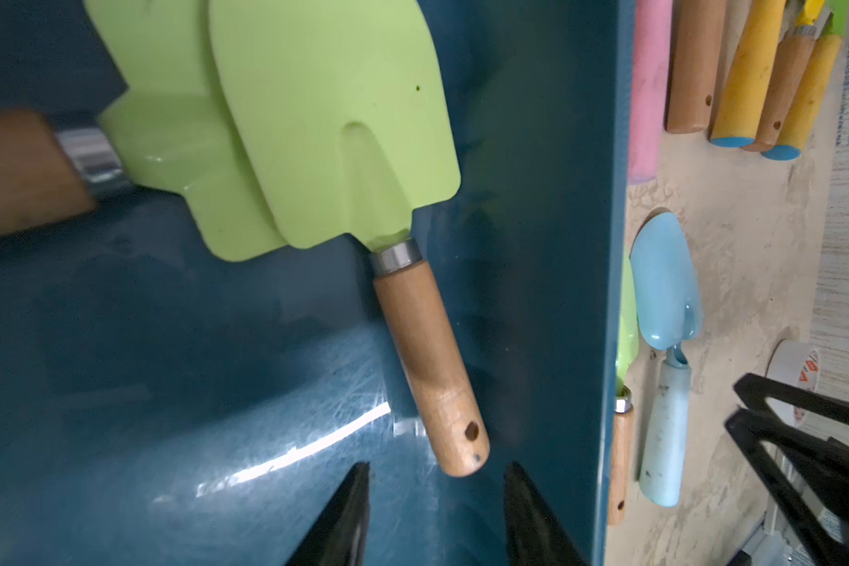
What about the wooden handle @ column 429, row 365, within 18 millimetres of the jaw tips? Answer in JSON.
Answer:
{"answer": false}
